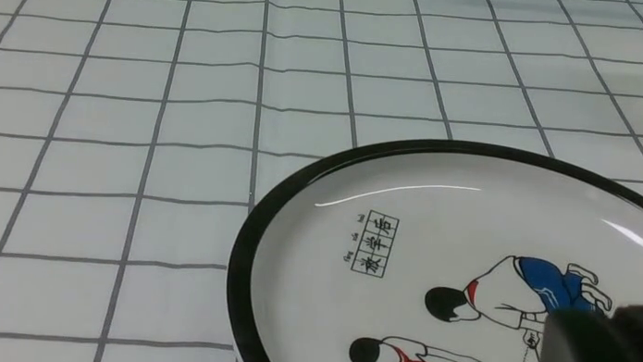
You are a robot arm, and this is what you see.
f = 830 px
The z-distance from the camera to the cartoon plate at pixel (321, 333) is 288 mm.
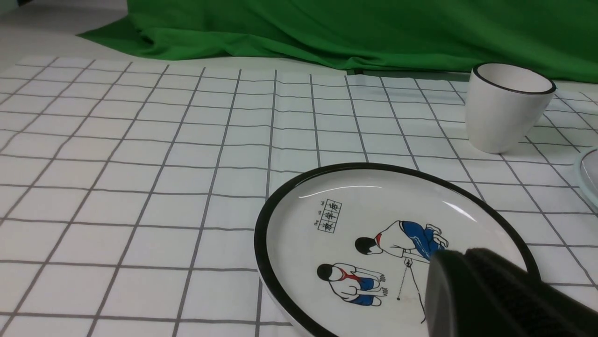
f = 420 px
The z-distance from the camera to the surface at (203, 217) is 323 mm.
